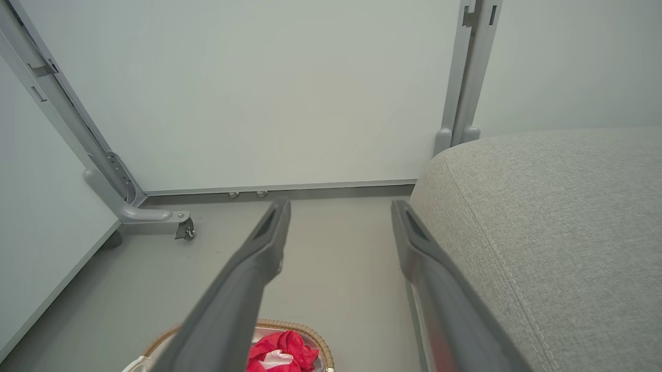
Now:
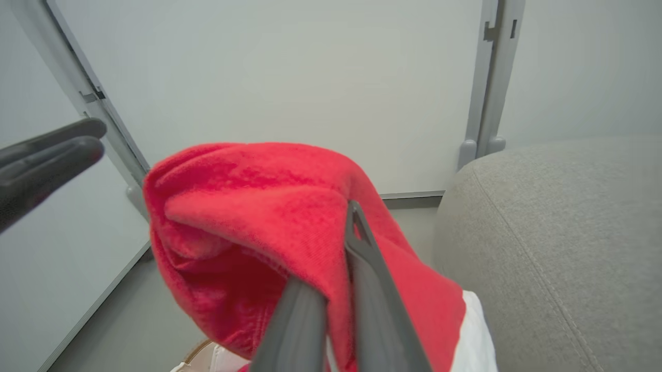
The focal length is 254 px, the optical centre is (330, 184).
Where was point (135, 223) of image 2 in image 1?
[97, 210]
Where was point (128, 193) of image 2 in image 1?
[86, 177]
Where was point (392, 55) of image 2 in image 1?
[369, 36]
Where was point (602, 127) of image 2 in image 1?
[573, 120]
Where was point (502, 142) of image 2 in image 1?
[477, 132]
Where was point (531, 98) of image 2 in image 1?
[506, 88]
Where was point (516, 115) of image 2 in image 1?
[491, 105]
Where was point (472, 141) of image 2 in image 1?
[448, 130]
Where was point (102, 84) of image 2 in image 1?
[53, 56]
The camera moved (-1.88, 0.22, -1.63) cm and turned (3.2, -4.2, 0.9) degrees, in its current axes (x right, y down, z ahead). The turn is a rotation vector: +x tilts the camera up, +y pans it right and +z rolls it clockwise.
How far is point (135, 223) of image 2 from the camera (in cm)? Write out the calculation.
Same point in image 1: (97, 210)
Lens distortion: too large to triangulate
Depth: about 67.0 cm
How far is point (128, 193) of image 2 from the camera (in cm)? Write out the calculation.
Same point in image 1: (86, 177)
Lens distortion: too large to triangulate
Depth: about 65.0 cm
